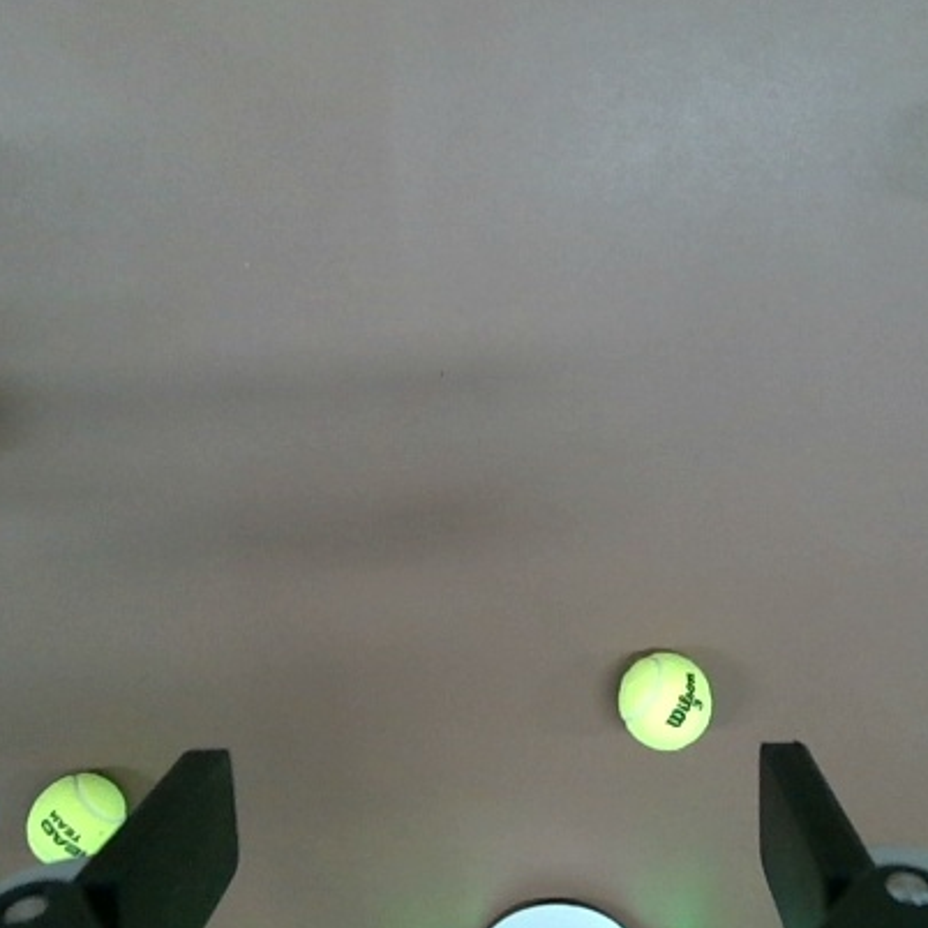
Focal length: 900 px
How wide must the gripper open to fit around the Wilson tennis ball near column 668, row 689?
2.6 in
